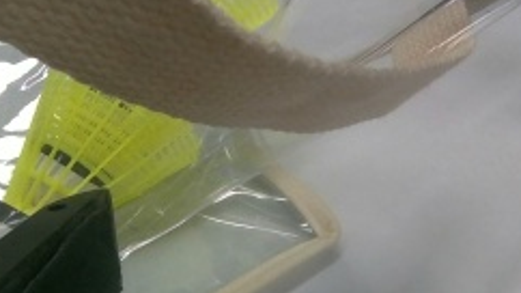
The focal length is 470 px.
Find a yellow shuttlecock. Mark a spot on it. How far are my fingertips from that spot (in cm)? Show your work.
Where the fingertips would meet: at (329, 203), depth ≈ 11.2 cm
Yellow shuttlecock: at (110, 145), depth ≈ 15.2 cm
Forward = object depth − fingertip depth = 15.2 − 11.2 = 4.0 cm
Right of the fingertips ≈ -6.7 cm
Down from the fingertips ≈ -1.7 cm
Distance = √(forward² + right² + down²) = √(4.0² + (-6.7)² + (-1.7)²) = 8.0 cm
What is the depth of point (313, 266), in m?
0.184
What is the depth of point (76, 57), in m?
0.062
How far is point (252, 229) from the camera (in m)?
0.190
